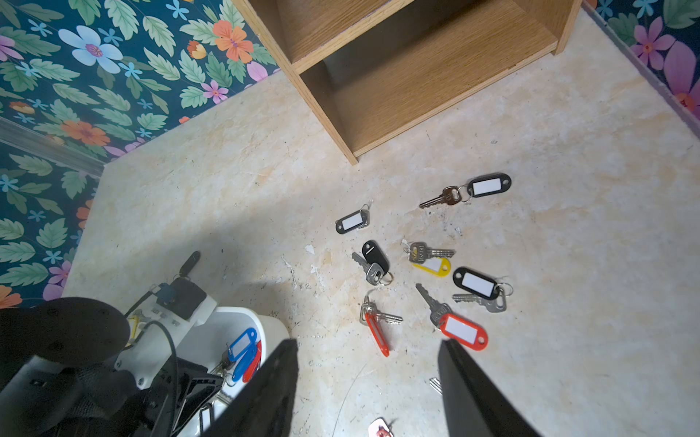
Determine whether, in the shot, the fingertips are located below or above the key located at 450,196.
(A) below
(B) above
(A) below
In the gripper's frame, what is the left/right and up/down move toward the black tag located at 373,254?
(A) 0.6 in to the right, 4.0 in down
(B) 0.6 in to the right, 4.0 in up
(A) 0.6 in to the right, 4.0 in down
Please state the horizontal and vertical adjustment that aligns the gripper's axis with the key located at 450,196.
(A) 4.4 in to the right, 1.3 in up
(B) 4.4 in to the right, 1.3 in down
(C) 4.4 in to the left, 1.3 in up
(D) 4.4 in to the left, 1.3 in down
(B) 4.4 in to the right, 1.3 in down
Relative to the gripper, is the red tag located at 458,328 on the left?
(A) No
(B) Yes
(A) No
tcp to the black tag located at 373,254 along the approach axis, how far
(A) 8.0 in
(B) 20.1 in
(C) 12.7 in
(A) 8.0 in
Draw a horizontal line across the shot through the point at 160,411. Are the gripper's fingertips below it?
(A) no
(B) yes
(A) no
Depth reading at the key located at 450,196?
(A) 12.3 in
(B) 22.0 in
(A) 12.3 in
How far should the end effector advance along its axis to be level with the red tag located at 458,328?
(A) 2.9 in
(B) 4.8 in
(B) 4.8 in
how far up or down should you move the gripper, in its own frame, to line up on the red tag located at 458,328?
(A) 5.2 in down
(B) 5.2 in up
(A) 5.2 in down
